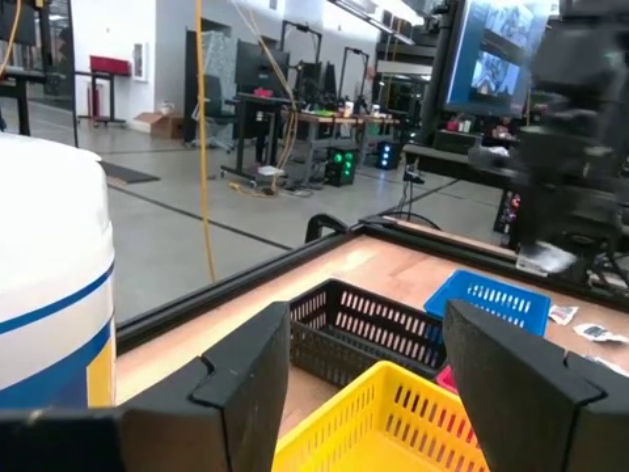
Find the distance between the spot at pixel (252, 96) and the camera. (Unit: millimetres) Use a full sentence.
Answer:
The depth at the spot at pixel (252, 96) is 4218 mm.
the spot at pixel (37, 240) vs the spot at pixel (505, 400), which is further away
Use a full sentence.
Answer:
Of the spot at pixel (37, 240) and the spot at pixel (505, 400), the one sitting further away is the spot at pixel (37, 240).
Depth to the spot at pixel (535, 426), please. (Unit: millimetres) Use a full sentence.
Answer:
Looking through the camera, the spot at pixel (535, 426) is about 66 mm away.
